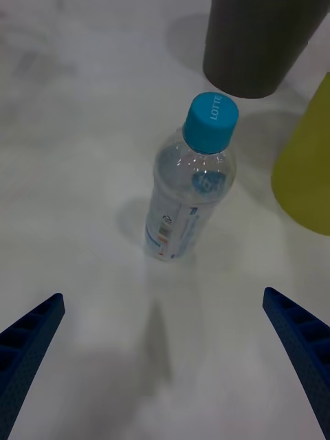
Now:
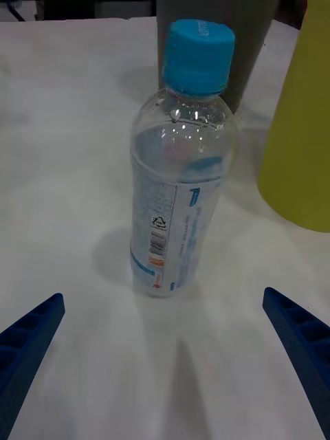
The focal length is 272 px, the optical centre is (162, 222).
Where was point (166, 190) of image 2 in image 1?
[174, 203]
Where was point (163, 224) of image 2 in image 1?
[170, 221]
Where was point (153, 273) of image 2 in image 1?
[159, 245]
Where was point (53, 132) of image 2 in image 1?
[96, 89]
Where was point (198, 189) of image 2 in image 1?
[196, 208]
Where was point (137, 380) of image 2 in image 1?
[135, 315]
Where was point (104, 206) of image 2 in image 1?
[132, 174]
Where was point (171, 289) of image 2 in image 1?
[172, 257]
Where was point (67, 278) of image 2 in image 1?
[95, 232]
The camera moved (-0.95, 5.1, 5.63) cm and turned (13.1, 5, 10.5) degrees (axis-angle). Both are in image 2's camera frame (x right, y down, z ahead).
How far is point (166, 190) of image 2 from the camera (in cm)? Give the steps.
Match in image 1: (174, 203)
Lens distortion: small
With the camera's turn undone = (174, 203) rotated by (-13.1, -5, -10.5) degrees = (152, 266)
Shift in y = 266 - 190 = 76 px
Pixels from centre = 266 - 222 = 44 px
Depth = (focal length * move down - pixels from centre * move ahead) / shift = (272 * 5.1 - 44 * 5.63) / 76 = (1387.2 - 247.72) / 76 = 1139.48 / 76 = 15.0 cm
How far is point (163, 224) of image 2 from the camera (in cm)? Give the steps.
Match in image 1: (170, 221)
Lens distortion: small
With the camera's turn undone = (170, 221) rotated by (-13.1, -5, -10.5) degrees = (152, 285)
Shift in y = 285 - 224 = 61 px
Pixels from centre = 285 - 222 = 63 px
Depth = (focal length * move down - pixels from centre * move ahead) / shift = (272 * 5.1 - 63 * 5.63) / 61 = (1387.2 - 354.69) / 61 = 1032.51 / 61 = 16.9 cm
